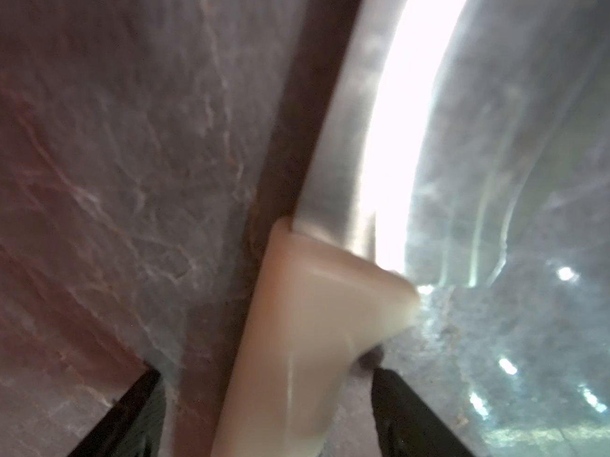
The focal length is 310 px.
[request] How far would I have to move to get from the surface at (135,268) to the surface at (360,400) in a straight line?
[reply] Best guess: 9 centimeters.
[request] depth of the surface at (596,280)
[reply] Roughly 9 centimeters from the viewpoint.
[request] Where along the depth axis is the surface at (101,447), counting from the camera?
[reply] It's about 6 centimeters away.
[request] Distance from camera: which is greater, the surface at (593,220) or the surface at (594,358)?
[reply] The surface at (594,358).
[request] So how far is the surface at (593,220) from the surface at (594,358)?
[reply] 6 centimeters or so.
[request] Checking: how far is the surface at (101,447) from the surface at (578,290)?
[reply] I get 12 centimeters.
